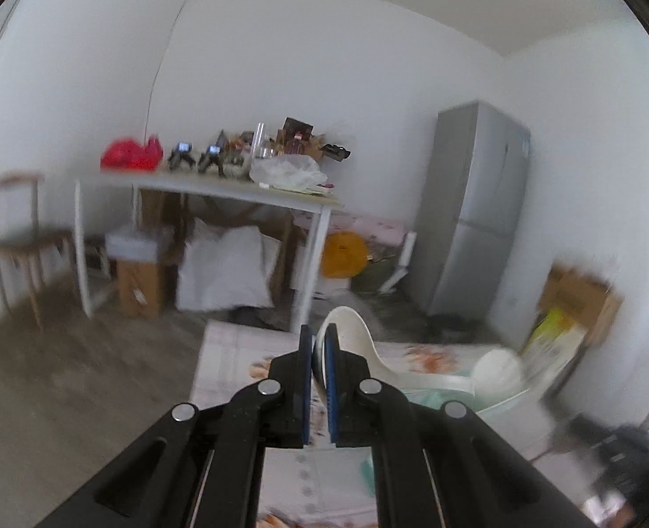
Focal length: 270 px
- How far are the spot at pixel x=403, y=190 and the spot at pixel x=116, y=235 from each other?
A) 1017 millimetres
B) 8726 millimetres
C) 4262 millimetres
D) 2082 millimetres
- D
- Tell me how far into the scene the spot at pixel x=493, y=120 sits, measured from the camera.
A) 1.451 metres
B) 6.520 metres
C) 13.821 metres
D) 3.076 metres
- A
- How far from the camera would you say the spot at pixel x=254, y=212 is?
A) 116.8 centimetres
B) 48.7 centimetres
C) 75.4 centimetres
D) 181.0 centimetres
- D
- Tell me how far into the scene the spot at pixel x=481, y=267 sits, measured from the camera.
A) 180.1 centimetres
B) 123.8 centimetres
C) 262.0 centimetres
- A
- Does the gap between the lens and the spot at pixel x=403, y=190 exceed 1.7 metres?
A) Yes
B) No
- A
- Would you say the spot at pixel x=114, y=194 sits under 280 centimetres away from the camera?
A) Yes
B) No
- A
